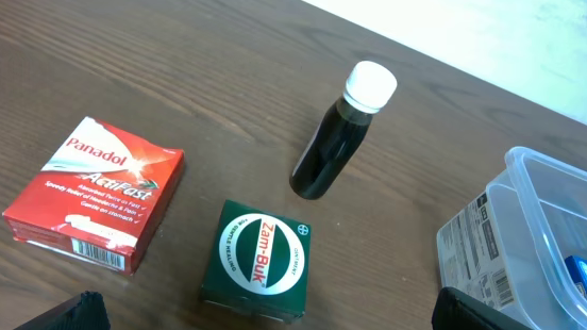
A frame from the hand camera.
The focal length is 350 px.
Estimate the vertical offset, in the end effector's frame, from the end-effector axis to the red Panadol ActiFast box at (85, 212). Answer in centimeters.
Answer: Down: 2.6 centimeters.
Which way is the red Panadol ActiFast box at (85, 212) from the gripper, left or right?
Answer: Left.
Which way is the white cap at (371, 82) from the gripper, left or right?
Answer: Right.
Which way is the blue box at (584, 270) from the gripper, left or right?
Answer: Right.
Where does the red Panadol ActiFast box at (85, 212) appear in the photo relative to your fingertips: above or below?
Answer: Above.
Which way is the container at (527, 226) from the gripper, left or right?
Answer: Right.
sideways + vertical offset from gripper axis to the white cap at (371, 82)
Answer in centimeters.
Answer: Right: 7.0 centimeters, up: 3.5 centimeters.
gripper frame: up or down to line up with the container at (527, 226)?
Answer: Down.
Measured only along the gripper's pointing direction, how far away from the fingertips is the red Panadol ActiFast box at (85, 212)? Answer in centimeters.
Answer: About 9.6 centimeters.
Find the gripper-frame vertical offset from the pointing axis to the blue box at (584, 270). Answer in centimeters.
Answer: Down: 11.6 centimeters.
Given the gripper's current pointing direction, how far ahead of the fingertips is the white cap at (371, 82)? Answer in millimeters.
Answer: About 154 millimeters.
